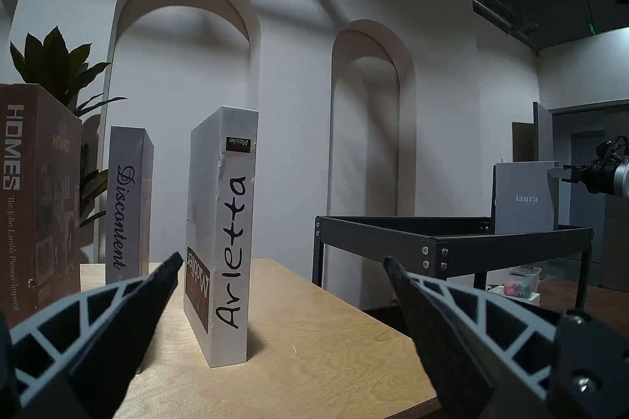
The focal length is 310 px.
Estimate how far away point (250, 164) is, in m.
0.322
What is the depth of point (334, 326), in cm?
42.4
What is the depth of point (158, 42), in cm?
169.6
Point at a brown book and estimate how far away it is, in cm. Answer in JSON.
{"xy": [37, 136], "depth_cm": 24.9}
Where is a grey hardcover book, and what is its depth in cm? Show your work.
Position in the image: (524, 193)
Endpoints: (492, 198), (558, 196)
Size in pixels = √((558 - 492)² + (198 - 196)²) = 66 px
True size ≈ 16.4 cm
Distance from the camera = focal length · true size / size in pixels = 310 · 16.4 / 66 = 77.0 cm
